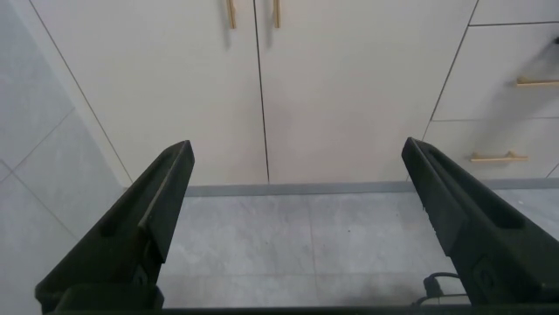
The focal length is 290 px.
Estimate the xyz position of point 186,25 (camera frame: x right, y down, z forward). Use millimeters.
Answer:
(-171, -252, 530)

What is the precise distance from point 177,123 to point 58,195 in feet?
0.95

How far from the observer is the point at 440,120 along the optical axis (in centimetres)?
70.7

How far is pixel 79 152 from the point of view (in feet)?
2.16

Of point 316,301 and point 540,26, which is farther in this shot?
point 316,301

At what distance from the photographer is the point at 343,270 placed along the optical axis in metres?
0.79

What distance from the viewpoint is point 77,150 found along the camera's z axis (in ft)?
2.14

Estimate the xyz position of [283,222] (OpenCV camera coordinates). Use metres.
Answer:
(0.019, 0.201, 0.912)

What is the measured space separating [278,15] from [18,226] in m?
0.60

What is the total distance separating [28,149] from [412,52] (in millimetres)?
771

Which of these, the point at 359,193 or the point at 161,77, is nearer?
the point at 161,77

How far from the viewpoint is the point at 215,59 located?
0.58m

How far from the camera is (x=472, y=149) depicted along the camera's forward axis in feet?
2.57

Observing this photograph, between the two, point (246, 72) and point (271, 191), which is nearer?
point (246, 72)

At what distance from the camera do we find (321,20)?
529mm

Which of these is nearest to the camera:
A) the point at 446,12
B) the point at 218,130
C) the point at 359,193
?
the point at 446,12

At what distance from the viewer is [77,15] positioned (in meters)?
0.51

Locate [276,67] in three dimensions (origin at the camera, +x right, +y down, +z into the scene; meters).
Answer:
(-0.002, -0.193, 0.596)

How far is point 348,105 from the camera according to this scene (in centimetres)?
66.7

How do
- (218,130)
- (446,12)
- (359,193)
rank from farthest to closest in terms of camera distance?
1. (359,193)
2. (218,130)
3. (446,12)

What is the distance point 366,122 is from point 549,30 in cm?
39.1

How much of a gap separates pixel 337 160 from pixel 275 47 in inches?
14.54

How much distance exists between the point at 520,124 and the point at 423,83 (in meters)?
0.33
